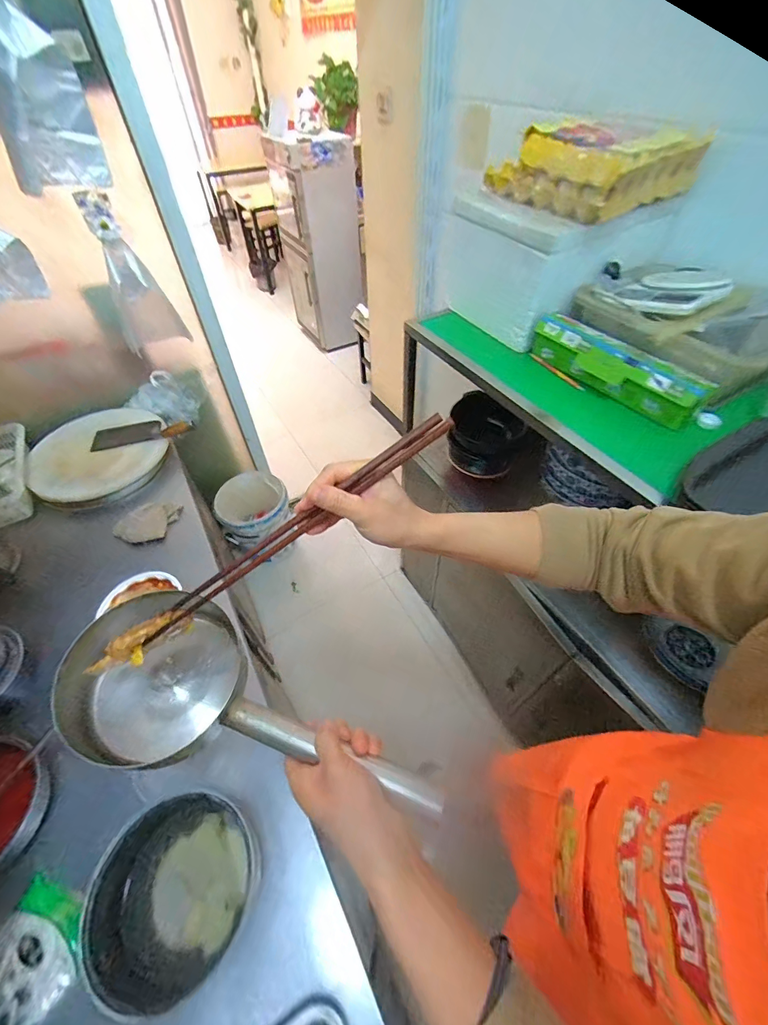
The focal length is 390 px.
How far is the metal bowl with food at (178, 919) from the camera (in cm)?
53.7
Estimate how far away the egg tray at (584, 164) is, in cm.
74.6
